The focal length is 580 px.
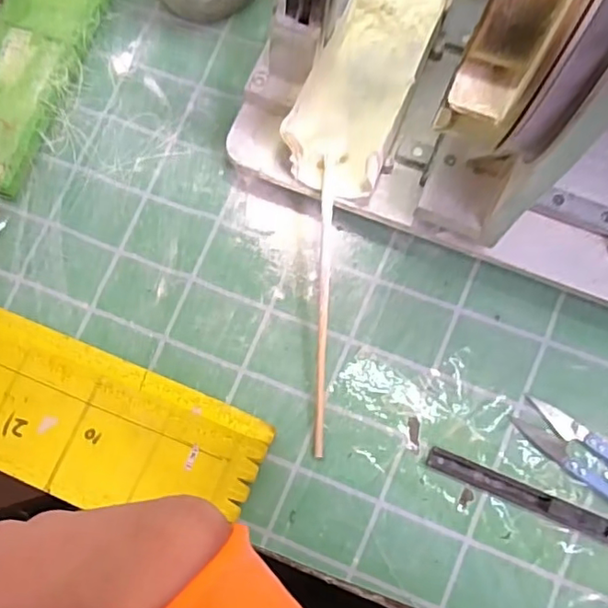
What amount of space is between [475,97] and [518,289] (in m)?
0.157

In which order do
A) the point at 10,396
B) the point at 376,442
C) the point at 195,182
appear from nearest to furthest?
1. the point at 10,396
2. the point at 376,442
3. the point at 195,182

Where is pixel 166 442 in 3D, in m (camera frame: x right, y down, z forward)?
(-0.070, 0.071, 0.282)

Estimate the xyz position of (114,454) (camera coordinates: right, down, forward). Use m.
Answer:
(-0.096, 0.076, 0.277)

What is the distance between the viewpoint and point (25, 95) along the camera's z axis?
1.184 feet

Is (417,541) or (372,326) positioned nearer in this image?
(417,541)

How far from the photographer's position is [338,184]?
0.338 m

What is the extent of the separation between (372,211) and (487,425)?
130mm

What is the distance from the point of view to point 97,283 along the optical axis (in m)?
0.335

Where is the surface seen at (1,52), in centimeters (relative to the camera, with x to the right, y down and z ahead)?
(-18.6, -14.9, 36.8)

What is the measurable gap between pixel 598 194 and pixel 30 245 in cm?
30.9

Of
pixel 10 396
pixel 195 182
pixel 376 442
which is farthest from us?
pixel 195 182

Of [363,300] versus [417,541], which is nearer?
[417,541]

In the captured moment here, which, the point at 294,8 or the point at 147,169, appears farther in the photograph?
the point at 147,169

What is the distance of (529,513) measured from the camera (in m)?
0.309

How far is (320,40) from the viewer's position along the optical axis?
12.93 inches

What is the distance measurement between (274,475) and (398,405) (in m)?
0.077

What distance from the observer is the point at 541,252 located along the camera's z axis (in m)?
0.339

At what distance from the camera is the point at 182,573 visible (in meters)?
0.066

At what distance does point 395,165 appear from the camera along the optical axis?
34.8 cm

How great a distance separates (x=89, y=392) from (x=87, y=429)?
20 millimetres

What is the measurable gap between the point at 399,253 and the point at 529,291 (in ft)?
0.239

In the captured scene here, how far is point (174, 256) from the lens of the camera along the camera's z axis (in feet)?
1.132
